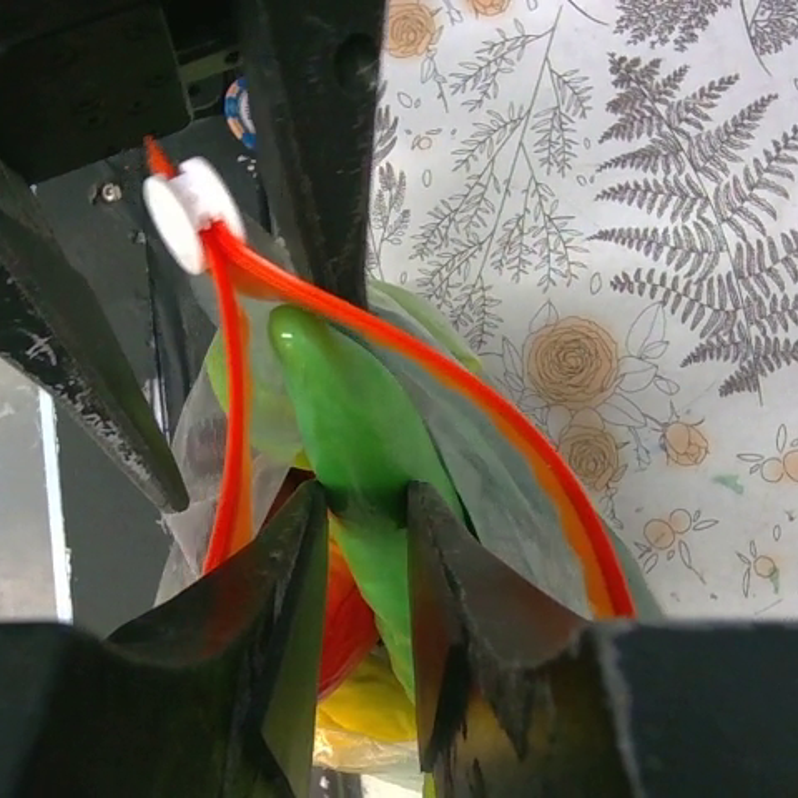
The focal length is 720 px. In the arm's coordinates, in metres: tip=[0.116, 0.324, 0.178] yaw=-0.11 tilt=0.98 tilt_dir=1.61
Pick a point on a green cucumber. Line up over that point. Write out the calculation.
Green cucumber: pixel (348, 416)
Spot straight below the gripper: (365, 495)
Error right in the image ~ 0.000 m
Error up in the image ~ 0.015 m
Image right, in the arm's axes = (cos(yaw), sin(yaw)) = (cos(-0.11), sin(-0.11)) = (0.994, -0.110)
Image up, in the arm's axes = (-sin(yaw), cos(yaw)) = (0.110, 0.994)
Move = error right * image right + error up * image up = 0.000 * (0.994, -0.110) + 0.015 * (0.110, 0.994) = (0.002, 0.015) m
Target = tip + move = (0.116, 0.324) + (0.002, 0.015) = (0.118, 0.339) m
Length of the move = sqrt(0.002**2 + 0.015**2) = 0.015 m
Lined up before the move (within 0.02 m)? 0.015 < 0.02, so yes
